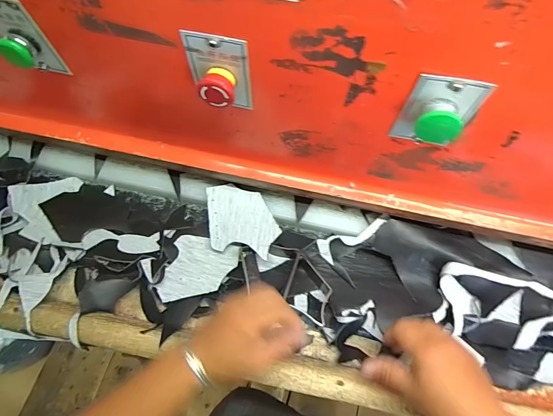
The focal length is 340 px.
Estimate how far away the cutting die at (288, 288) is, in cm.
47.9
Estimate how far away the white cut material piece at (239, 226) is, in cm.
51.4
